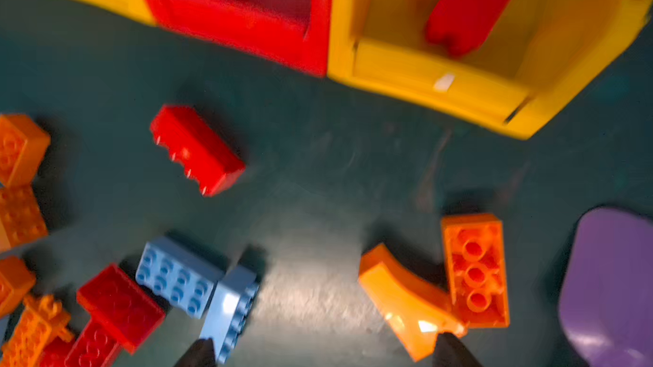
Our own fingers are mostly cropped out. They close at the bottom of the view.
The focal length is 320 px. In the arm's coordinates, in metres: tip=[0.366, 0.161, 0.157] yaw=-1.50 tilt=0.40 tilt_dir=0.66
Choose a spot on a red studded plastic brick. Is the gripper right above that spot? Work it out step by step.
Red studded plastic brick: pixel (112, 297)
Spot straight below the gripper: (352, 219)
Error right in the picture ≈ -0.195 m
Error up in the picture ≈ -0.069 m
Picture right, in the arm's axes = (cos(yaw), sin(yaw)) = (cos(-1.50), sin(-1.50)) = (0.071, -0.997)
Picture up, in the arm's axes = (-sin(yaw), cos(yaw)) = (0.997, 0.071)
Move = error right · picture right + error up · picture up = -0.195 · (0.071, -0.997) + (-0.069) · (0.997, 0.071) = (-0.083, 0.190) m
Target = tip + move = (0.366, 0.161) + (-0.083, 0.190) = (0.283, 0.351) m
Distance to move = √((-0.083)² + 0.190²) = 0.207 m
Lined up (within 0.02 m)? 0.207 ≥ 0.02, so no
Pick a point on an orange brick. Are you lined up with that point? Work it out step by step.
Orange brick: pixel (17, 145)
Spot straight below the gripper: (352, 219)
Error right in the picture ≈ -0.273 m
Error up in the picture ≈ 0.048 m
Picture right, in the arm's axes = (cos(yaw), sin(yaw)) = (cos(-1.50), sin(-1.50)) = (0.071, -0.997)
Picture up, in the arm's axes = (-sin(yaw), cos(yaw)) = (0.997, 0.071)
Move = error right · picture right + error up · picture up = -0.273 · (0.071, -0.997) + 0.048 · (0.997, 0.071) = (0.028, 0.276) m
Target = tip + move = (0.366, 0.161) + (0.028, 0.276) = (0.394, 0.437) m
Distance to move = √(0.028² + 0.276²) = 0.277 m
Lined up (within 0.02 m)? 0.277 ≥ 0.02, so no
